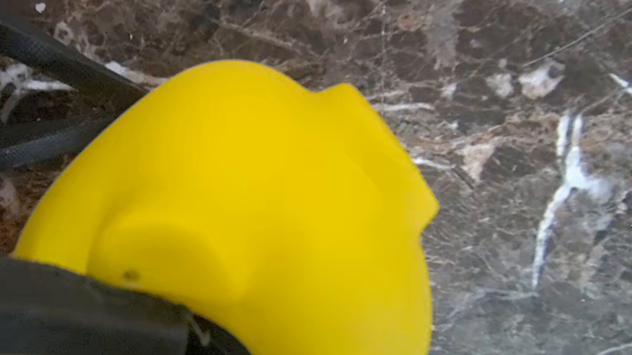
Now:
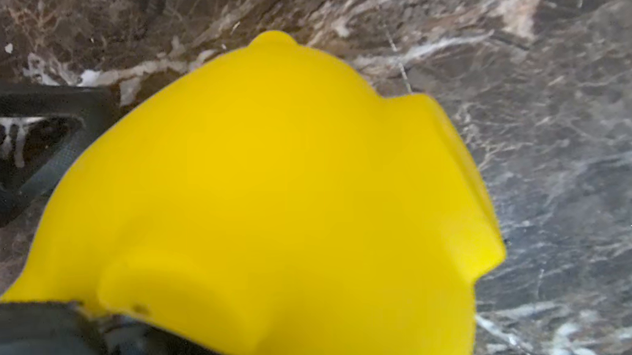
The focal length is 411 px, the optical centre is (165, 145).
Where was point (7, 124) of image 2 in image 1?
[4, 80]
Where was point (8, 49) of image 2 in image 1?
[39, 7]
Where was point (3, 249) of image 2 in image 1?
out of view
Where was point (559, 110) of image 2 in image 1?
[479, 243]
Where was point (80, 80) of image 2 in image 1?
[103, 68]
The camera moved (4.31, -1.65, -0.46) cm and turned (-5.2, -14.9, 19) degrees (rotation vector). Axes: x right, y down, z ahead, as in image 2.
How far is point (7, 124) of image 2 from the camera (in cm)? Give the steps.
Match in image 1: (4, 80)
Lens distortion: small
Without the rotation = (4, 80) rotated by (5.2, 14.9, -19) degrees = (98, 84)
Disparity in x = 98 - 7 = 91 px
Pixels from centre = 98 - 165 = -67 px
Depth = (focal length · move right - pixels from centre · move ahead) / disparity = (411 · 4.31 - (-67) · (-0.46)) / 91 = (1771.41 - 30.82) / 91 = 1740.59 / 91 = 19.1 cm
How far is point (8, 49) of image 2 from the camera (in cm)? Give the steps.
Match in image 1: (39, 7)
Lens distortion: small, but non-square pixels can throw off triangulation
Depth by eye ≈ 17.7 cm
